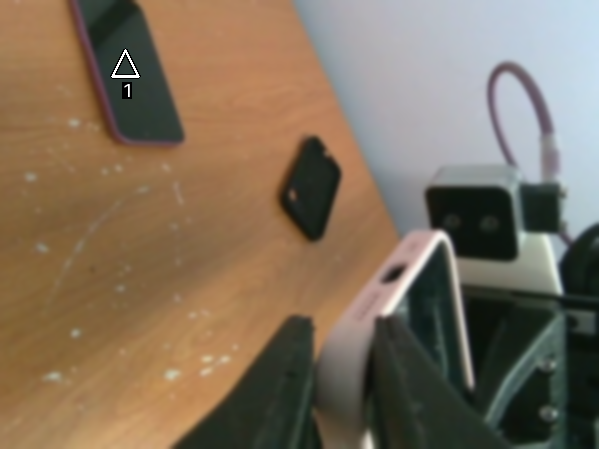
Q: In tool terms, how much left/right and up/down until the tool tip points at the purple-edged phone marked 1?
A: Left 18.2 cm / up 0.9 cm
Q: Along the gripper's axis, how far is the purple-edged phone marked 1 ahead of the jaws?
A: 30.0 cm
